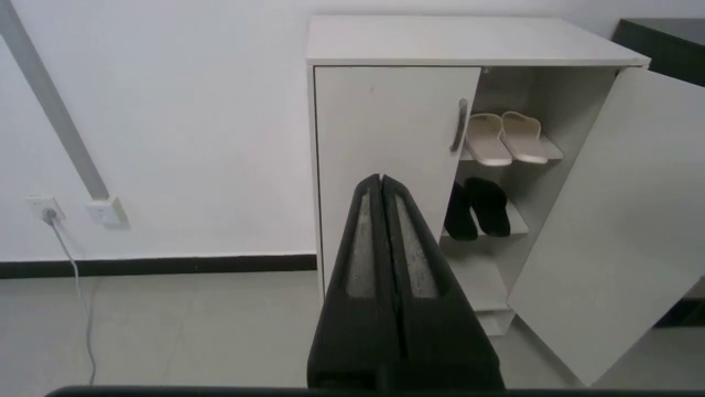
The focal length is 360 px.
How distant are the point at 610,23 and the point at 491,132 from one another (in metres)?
0.387

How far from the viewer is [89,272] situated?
3.951 feet

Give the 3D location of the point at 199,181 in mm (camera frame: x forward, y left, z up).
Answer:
(1007, 422, 59)

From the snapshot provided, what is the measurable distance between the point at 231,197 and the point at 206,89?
324 millimetres

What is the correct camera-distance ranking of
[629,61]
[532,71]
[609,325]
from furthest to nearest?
1. [532,71]
2. [609,325]
3. [629,61]

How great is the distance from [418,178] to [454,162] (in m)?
0.072

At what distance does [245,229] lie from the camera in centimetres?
113.1

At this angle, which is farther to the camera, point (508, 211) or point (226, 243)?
point (226, 243)

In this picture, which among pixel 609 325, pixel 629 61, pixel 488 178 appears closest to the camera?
pixel 629 61

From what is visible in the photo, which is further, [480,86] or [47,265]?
[47,265]

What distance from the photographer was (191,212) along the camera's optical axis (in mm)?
1073

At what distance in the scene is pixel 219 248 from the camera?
46.27 inches

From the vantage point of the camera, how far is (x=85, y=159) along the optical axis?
933 millimetres

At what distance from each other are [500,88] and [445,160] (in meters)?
0.372

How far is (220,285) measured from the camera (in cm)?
120.1

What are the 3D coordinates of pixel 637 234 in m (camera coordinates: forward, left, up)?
(0.641, -0.520, -0.058)

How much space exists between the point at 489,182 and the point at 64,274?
1403 mm

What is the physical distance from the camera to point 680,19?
31.22 inches

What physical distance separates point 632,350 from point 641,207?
725 mm

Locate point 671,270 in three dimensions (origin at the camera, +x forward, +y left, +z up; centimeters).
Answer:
(60.6, -55.0, -11.7)

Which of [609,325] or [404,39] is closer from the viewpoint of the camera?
[404,39]

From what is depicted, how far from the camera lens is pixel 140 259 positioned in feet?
3.858

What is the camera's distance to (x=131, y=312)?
3.706ft
